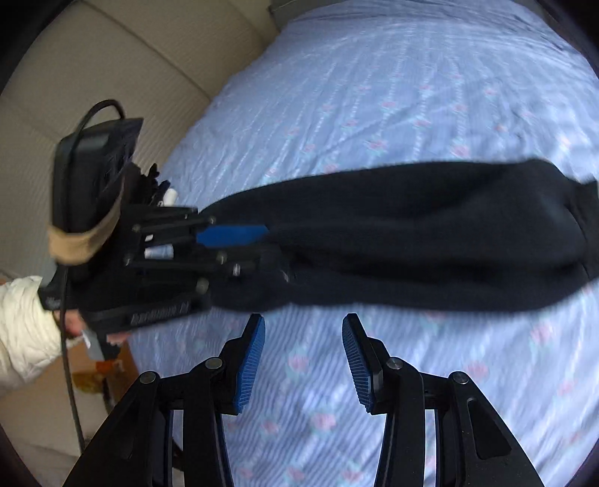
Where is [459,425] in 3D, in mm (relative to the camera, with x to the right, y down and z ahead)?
(48, 51, 45)

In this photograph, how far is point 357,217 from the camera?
8.47 inches

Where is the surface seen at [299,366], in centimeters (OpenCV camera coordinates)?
(-0.4, 11.2, 22.4)

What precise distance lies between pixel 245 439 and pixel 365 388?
0.833 ft

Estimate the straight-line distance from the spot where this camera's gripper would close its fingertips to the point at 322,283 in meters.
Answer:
0.084

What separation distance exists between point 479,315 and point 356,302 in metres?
0.116

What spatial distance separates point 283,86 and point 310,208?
476 millimetres

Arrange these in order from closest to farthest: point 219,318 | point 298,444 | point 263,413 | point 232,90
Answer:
point 298,444, point 263,413, point 219,318, point 232,90

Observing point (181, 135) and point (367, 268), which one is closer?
point (367, 268)

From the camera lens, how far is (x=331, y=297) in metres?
0.217

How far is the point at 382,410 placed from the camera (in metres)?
0.066

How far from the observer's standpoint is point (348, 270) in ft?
0.666

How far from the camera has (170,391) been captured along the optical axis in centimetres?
6.5

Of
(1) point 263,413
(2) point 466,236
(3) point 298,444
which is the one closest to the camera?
(2) point 466,236

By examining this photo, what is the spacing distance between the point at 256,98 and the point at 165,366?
28.23 inches

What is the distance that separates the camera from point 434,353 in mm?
161

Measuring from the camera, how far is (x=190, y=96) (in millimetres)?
1238

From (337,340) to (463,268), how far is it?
132mm

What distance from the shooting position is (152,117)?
110.2 centimetres

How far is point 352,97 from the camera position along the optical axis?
0.323m

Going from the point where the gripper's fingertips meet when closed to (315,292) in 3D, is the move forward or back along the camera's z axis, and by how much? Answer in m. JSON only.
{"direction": "forward", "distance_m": 0.088}

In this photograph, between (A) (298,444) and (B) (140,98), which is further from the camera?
(B) (140,98)

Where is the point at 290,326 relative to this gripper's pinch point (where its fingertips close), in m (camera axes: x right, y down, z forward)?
(-0.014, 0.037, 0.116)

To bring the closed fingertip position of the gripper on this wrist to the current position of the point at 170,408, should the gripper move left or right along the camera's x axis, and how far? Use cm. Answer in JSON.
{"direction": "left", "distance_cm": 5.0}

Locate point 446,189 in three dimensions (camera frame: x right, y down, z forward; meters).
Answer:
(0.129, -0.062, 0.173)

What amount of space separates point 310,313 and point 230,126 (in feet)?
1.860

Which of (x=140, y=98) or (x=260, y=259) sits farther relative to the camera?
(x=140, y=98)
